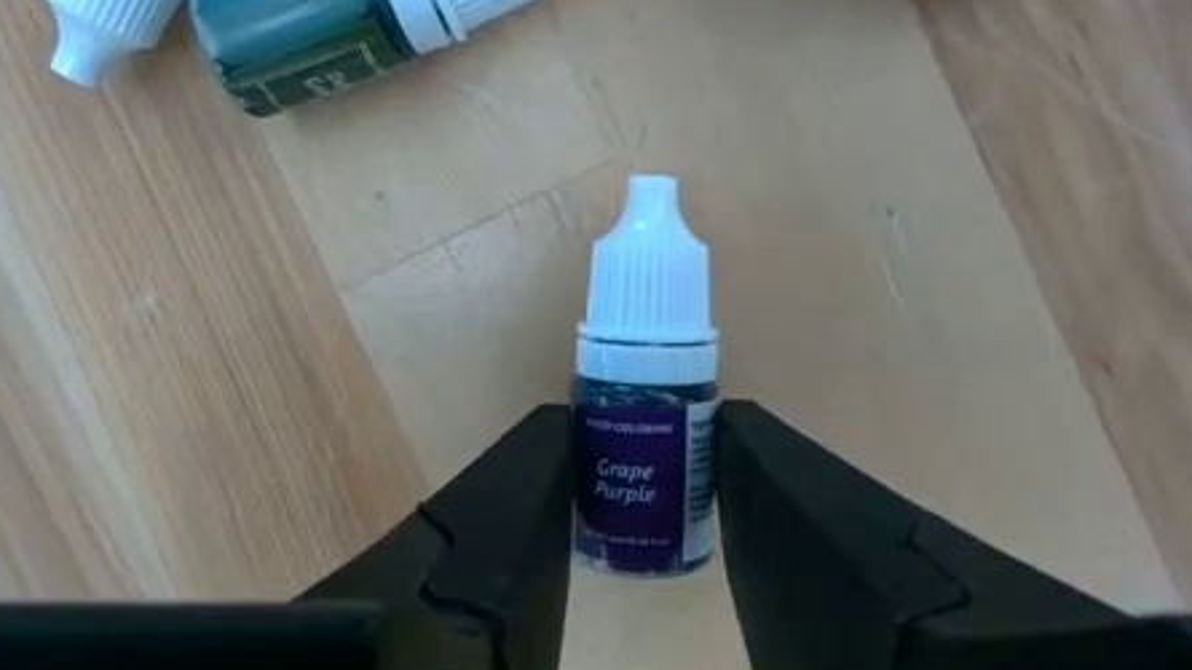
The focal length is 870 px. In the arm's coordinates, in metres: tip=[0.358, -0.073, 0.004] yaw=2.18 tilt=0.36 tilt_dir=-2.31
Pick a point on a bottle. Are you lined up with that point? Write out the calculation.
Bottle: pixel (646, 397)
Where the gripper would land: (651, 446)
Gap right in the image: about -0.001 m
Gap up in the image: about 0.008 m
Image right, in the arm's axes = (cos(yaw), sin(yaw)) = (cos(2.18), sin(2.18)) = (-0.572, 0.820)
Image up, in the arm's axes = (-sin(yaw), cos(yaw)) = (-0.820, -0.572)
Move = gap right * image right + gap up * image up = -0.001 * (-0.572, 0.820) + 0.008 * (-0.820, -0.572) = (-0.006, -0.005) m
Target = tip + move = (0.358, -0.073) + (-0.006, -0.005) = (0.352, -0.078) m
Length of the move = sqrt((-0.006)^2 + (-0.005)^2) = 0.008 m
Lined up (within 0.02 m)? 0.008 < 0.02, so yes
